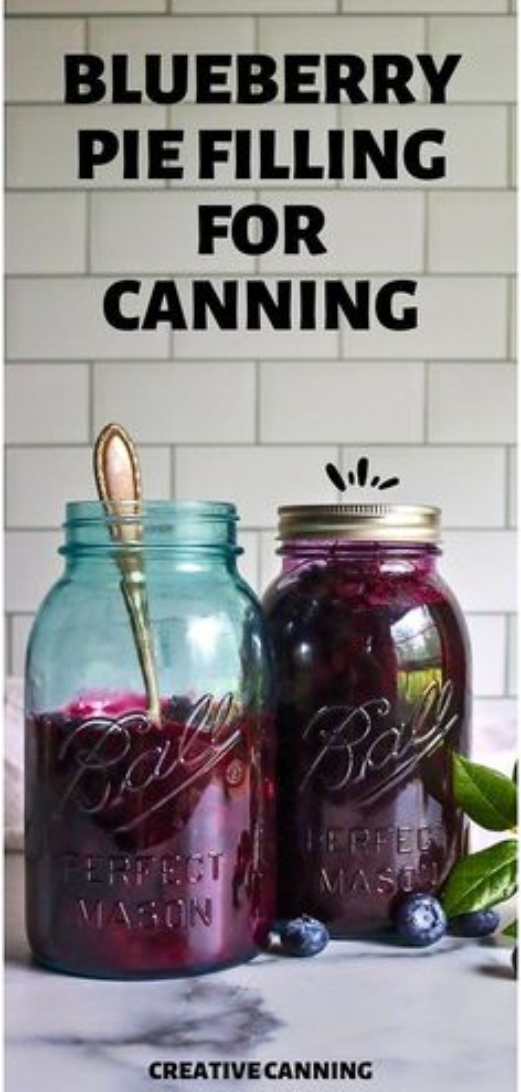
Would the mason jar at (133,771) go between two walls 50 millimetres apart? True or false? False.
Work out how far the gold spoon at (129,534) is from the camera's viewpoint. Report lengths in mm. 808 millimetres.
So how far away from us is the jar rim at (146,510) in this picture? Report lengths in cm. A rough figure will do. 81 centimetres.
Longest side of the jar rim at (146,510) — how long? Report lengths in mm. 66 millimetres.
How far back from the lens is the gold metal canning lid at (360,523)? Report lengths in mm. 837 millimetres.
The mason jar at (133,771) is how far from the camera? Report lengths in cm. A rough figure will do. 79 centimetres.
